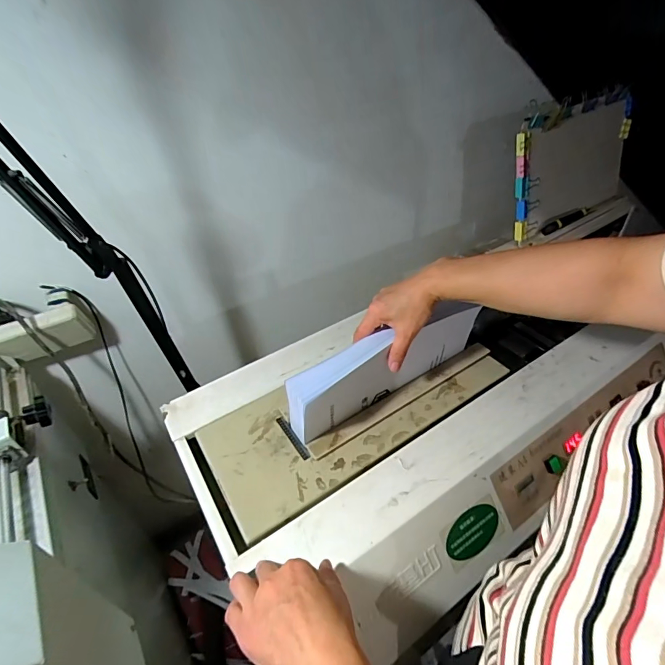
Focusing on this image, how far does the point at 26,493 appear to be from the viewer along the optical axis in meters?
0.54

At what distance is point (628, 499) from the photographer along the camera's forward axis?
20.8 cm

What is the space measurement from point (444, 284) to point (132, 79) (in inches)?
24.68

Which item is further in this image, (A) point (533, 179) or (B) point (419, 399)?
(A) point (533, 179)

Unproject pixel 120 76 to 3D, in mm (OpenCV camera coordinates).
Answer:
(-347, -418, 659)

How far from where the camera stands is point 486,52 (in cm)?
93.6

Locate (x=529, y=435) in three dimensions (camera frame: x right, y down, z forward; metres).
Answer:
(0.261, 0.137, 0.534)

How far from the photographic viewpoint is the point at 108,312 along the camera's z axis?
2.741 ft

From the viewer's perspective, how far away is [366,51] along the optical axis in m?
0.88

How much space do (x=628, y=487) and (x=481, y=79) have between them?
1069 millimetres

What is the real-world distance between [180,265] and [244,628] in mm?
716

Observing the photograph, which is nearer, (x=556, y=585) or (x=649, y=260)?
(x=556, y=585)

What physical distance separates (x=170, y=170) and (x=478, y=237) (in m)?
0.90

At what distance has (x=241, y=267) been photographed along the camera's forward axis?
952mm

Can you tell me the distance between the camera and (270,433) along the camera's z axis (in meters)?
0.56

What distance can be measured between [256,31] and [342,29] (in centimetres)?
23.1

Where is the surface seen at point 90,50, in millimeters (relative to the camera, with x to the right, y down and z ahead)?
(-368, -430, 614)

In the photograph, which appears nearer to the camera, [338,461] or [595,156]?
[338,461]

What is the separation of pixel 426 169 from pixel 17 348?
1.04 meters

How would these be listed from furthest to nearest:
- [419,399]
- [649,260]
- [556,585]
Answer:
[419,399] → [649,260] → [556,585]

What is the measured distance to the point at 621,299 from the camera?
359mm

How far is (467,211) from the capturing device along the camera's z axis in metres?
1.24

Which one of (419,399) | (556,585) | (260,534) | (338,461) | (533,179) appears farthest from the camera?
(533,179)
